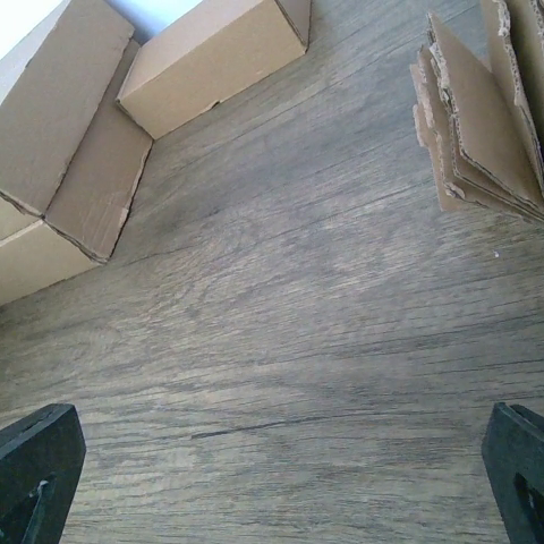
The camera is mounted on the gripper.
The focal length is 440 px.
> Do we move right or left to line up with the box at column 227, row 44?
Left
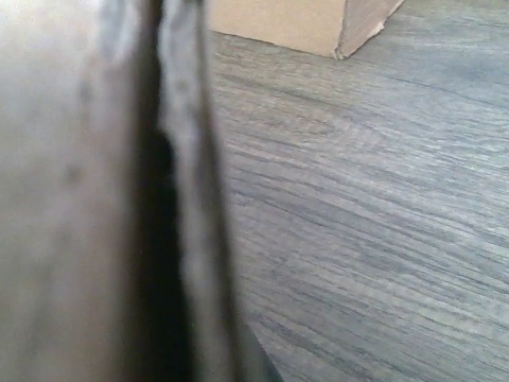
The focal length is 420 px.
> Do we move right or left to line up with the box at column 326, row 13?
Right
